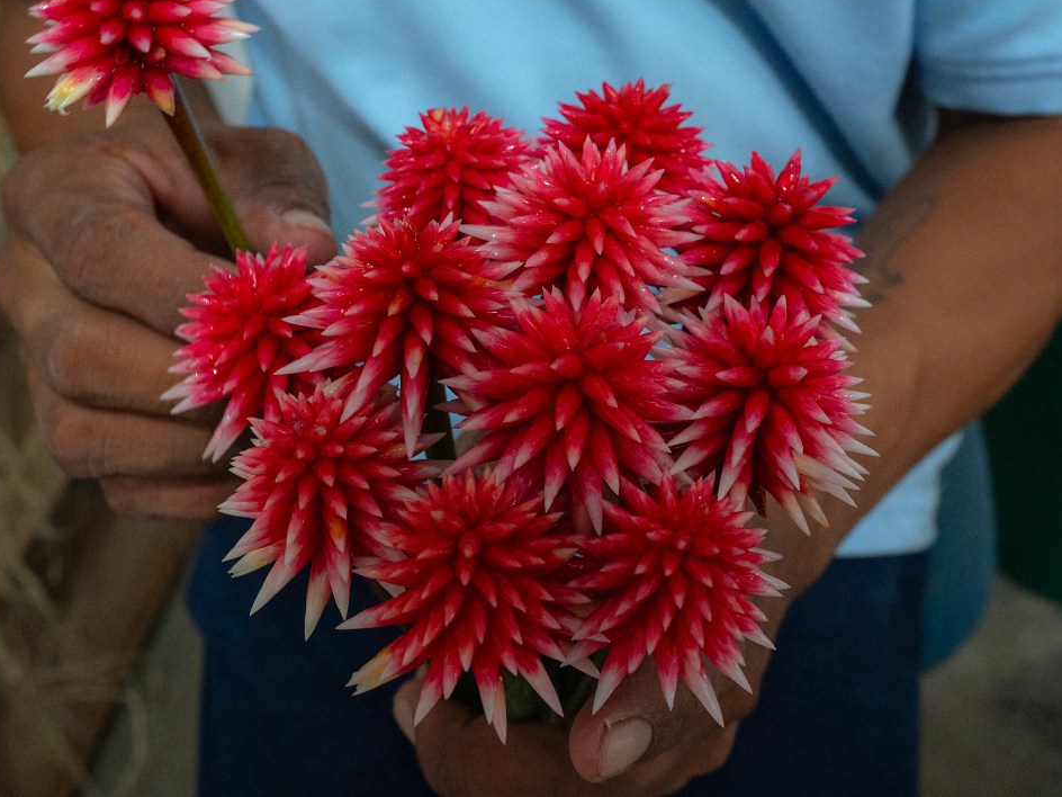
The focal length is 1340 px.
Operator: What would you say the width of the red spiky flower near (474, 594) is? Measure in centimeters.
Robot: Somewhere near 6.4 centimetres.
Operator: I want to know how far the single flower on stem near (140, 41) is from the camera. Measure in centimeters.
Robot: I'd say 33.3 centimetres.
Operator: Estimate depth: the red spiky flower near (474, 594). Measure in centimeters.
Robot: It's about 33.9 centimetres away.
